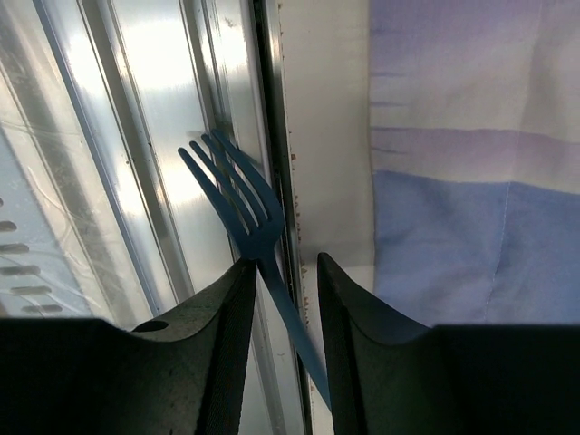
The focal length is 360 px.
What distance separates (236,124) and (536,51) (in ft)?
0.319

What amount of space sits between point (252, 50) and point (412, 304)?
0.123 m

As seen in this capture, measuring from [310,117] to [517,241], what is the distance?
0.317ft

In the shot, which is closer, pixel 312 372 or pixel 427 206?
pixel 427 206

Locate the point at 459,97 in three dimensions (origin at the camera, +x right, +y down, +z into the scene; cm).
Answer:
(5.5, -3.9, 11.5)

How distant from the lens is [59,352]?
3.2 centimetres

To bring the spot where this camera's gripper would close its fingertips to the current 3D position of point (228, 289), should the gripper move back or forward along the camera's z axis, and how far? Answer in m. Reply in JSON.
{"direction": "back", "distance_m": 0.048}

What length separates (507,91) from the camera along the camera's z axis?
0.114m

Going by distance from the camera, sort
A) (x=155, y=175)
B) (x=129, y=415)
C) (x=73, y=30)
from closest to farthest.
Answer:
(x=129, y=415) → (x=73, y=30) → (x=155, y=175)

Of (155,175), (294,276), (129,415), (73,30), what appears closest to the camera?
(129,415)

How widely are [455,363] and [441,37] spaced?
106 mm

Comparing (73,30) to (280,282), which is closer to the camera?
(73,30)

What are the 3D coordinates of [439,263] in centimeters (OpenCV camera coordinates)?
(6.1, 1.9, 14.7)

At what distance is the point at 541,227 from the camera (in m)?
0.137

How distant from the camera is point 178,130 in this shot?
122 millimetres

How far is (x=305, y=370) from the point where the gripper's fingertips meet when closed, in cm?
7.3

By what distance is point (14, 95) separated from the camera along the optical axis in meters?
0.115

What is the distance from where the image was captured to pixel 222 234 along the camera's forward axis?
0.470 ft

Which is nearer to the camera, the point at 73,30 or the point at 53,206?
the point at 73,30

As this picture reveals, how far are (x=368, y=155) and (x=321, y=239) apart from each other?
0.130 feet

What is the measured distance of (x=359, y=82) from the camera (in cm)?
11.4

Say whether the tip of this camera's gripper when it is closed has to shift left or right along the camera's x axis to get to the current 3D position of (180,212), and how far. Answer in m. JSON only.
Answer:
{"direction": "left", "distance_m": 0.040}

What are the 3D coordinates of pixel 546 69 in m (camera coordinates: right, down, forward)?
(0.080, -0.046, 0.110)

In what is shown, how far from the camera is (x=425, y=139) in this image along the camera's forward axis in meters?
0.122

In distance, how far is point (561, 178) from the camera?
127 mm

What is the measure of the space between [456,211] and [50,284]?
172 millimetres

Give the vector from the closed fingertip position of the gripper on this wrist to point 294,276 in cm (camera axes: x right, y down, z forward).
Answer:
(0.4, 0.8, 0.7)
